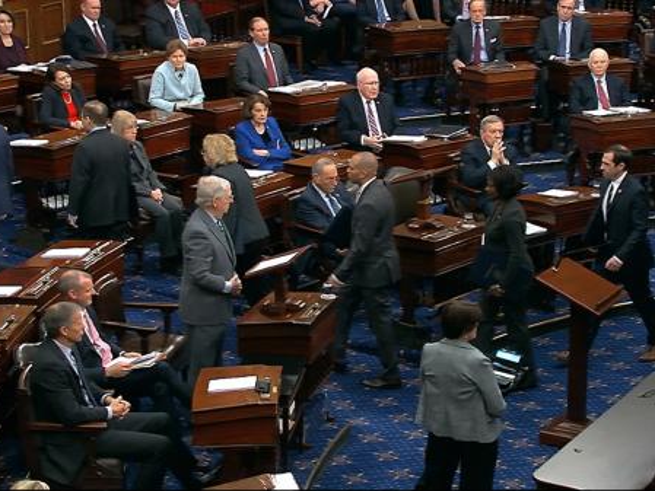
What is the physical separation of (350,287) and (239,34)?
24.6 feet

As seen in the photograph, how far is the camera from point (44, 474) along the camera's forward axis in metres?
6.77

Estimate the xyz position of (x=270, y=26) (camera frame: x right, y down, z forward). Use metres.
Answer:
(-0.57, -2.21, 15.18)

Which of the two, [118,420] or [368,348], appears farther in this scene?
[368,348]

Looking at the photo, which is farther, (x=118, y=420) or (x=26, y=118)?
(x=26, y=118)

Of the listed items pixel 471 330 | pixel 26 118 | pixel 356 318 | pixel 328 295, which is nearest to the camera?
pixel 471 330

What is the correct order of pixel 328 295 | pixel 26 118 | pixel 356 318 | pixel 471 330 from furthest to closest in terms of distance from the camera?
1. pixel 26 118
2. pixel 356 318
3. pixel 328 295
4. pixel 471 330

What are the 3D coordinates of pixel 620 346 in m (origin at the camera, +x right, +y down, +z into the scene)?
(1.81, 0.62, 9.28)

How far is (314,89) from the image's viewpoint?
11745 mm

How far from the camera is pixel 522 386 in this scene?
856cm

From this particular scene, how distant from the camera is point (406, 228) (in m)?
9.17

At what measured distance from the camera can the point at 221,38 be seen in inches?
603

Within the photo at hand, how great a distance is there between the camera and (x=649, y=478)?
6038mm

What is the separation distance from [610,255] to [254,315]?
7.55ft

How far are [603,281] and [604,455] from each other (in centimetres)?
146

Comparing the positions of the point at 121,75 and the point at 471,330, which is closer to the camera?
the point at 471,330

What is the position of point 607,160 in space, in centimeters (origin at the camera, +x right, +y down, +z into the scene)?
(164, -50, 881)

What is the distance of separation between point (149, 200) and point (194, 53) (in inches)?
113

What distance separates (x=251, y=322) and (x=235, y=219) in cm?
144

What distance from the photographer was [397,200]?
9300mm

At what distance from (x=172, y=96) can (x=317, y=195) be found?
2622mm

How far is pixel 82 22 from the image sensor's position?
42.0 feet

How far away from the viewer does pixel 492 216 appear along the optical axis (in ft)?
27.2
